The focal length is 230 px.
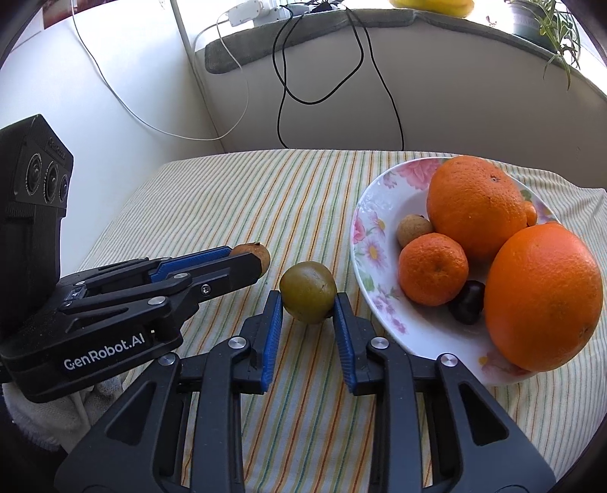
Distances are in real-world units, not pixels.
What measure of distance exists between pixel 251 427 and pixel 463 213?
164mm

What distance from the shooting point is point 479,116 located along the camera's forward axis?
301 mm

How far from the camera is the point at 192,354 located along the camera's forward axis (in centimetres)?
13.1

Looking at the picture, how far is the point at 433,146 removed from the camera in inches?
15.36

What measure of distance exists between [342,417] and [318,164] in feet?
0.765

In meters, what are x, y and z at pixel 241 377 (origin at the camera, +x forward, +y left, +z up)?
(0.065, 0.021, -0.045)

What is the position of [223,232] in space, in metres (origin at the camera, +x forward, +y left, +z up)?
(0.205, 0.075, 0.007)

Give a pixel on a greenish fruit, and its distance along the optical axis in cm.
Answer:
(308, 292), 11.1 cm

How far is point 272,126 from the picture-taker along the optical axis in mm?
459

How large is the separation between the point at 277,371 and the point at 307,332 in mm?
30

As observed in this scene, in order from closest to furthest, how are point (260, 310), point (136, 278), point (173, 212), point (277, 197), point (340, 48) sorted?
point (136, 278) → point (260, 310) → point (277, 197) → point (173, 212) → point (340, 48)

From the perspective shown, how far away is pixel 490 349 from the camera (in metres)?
0.080

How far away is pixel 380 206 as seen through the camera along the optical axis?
15.3 centimetres

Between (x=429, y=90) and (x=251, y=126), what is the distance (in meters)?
0.377

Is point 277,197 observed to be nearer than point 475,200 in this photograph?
No

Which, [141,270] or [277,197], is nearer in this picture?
[141,270]

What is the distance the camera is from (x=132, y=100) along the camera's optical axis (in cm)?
27.5

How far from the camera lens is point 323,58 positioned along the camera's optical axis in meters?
0.319
